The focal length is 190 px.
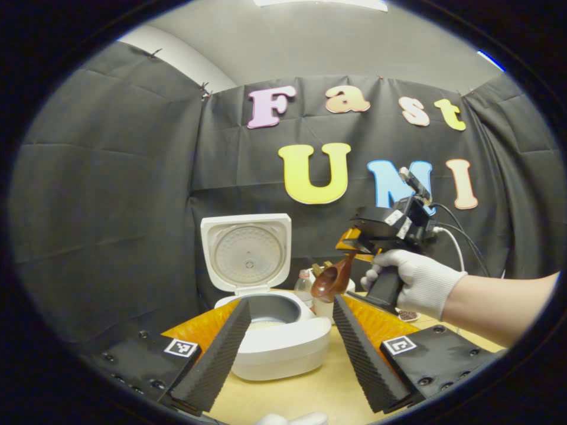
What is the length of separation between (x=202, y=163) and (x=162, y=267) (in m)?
0.71

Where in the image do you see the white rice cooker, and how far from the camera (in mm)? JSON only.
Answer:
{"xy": [283, 348], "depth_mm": 292}

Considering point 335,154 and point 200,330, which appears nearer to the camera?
point 200,330

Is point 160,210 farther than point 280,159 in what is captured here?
No

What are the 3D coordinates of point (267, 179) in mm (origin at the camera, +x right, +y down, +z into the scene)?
(-83, -195, 971)

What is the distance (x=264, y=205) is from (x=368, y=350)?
927 millimetres

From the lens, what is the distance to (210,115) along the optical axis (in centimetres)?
104.9

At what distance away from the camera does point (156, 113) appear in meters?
0.69

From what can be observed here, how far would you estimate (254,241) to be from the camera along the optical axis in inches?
21.49

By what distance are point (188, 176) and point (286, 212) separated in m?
0.62

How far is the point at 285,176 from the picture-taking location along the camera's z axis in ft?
3.11

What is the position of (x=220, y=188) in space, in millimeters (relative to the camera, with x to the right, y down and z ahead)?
(-356, -156, 1008)

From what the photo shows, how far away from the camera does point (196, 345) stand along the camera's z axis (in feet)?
0.21

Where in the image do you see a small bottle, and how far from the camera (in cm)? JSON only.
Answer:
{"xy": [303, 283], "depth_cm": 59.2}

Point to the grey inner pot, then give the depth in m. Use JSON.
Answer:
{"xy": [271, 310], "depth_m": 0.581}

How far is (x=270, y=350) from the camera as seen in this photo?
0.28 m

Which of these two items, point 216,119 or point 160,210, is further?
point 216,119

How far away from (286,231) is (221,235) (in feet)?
0.62

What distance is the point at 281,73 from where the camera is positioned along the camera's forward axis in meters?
2.02

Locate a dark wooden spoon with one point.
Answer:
(331, 280)

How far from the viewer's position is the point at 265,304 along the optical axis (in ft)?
1.88
